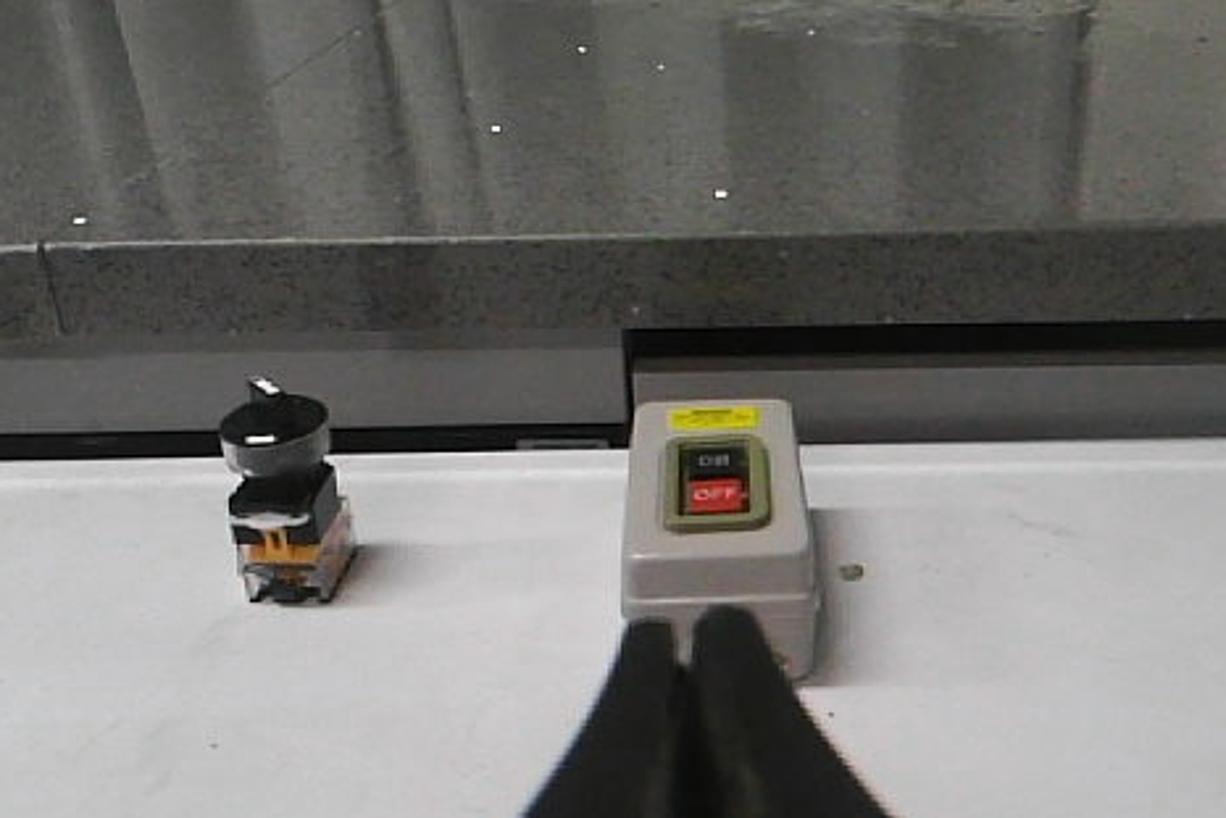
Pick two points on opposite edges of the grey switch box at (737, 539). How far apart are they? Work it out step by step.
Real size ≈ 5.6 cm
Opposite edges: (624, 539), (811, 539)
Apparent size = 811 - 624 = 187 px
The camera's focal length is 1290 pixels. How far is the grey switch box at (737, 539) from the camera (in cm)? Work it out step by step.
Distance = focal length · real size / apparent size = 1290 · 5.6 / 187 = 38.6 cm
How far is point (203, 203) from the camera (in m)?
0.545
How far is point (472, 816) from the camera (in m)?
0.356
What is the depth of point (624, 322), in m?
0.505
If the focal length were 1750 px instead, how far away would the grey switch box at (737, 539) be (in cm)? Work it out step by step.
Distance = focal length · real size / apparent size = 1750 · 5.6 / 187 = 52.4 cm
